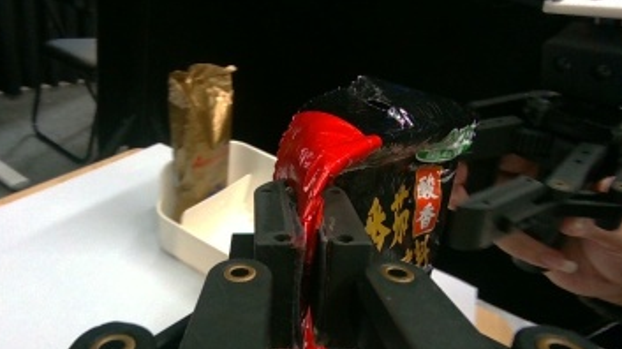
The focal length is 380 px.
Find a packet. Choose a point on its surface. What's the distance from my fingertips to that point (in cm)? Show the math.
Where the fingertips would meet: pixel (293, 226), depth ≈ 11.4 cm
Packet: pixel (199, 85), depth ≈ 35.8 cm
Ahead = object depth - fingertip depth = 35.8 - 11.4 = 24.4 cm
Right of the fingertips ≈ -6.7 cm
Down from the fingertips ≈ -11.6 cm
Total distance = √(ahead² + right² + down²) = √(24.4² + (-6.7)² + (-11.6)²) = 27.8 cm
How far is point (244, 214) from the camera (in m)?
0.47
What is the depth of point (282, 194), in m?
0.10
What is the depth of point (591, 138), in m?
0.20
